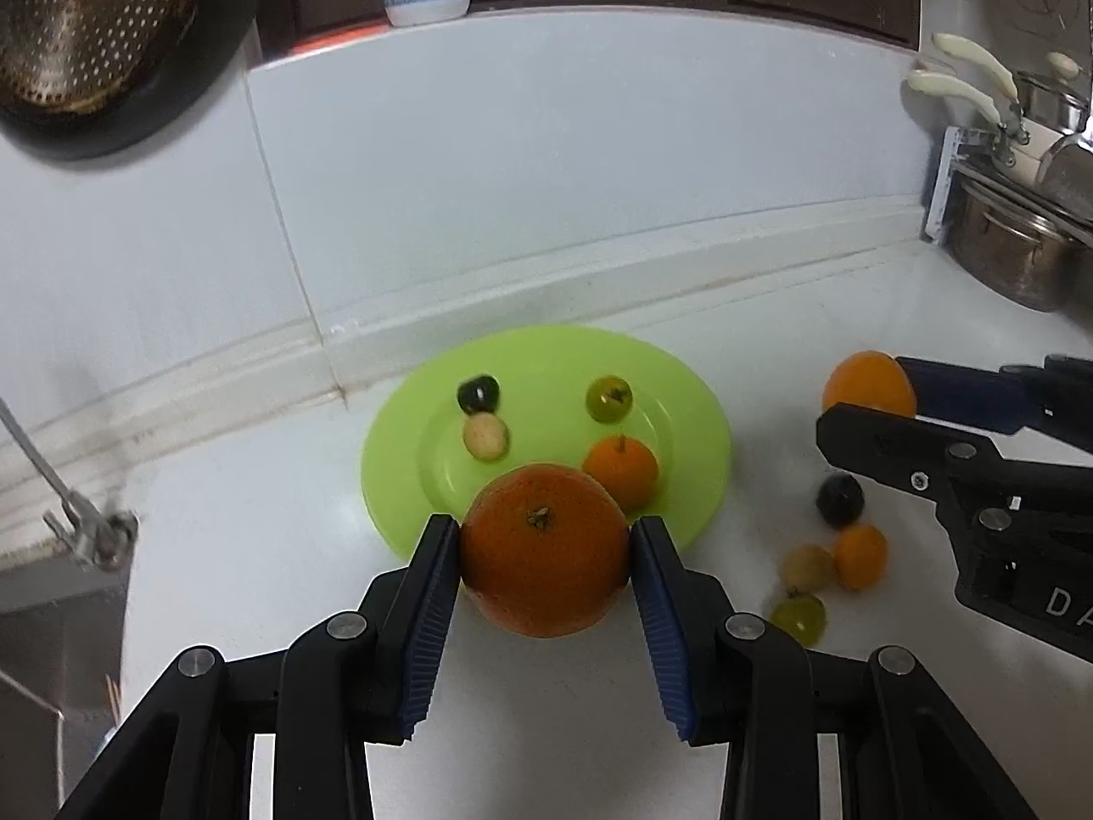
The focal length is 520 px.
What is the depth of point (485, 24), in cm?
27.0
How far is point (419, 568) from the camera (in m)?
0.094
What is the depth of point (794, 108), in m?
0.383
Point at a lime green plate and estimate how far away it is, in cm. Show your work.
Location: (421, 469)
Opposite edges: (364, 445), (729, 433)
Apparent span = √((729 − 364)² + (445 − 433)²) = 365 px
Physical span ≈ 22.0 cm
Distance = focal length × physical span ÷ apparent span = 520 × 22.0 ÷ 365 = 31.3 cm
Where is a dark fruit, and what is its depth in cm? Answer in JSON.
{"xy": [840, 500], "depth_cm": 24.4}
